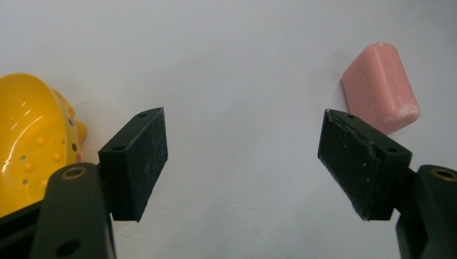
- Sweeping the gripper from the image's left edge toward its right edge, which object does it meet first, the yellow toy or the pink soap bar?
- The yellow toy.
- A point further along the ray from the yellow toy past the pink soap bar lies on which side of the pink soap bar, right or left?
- Right.
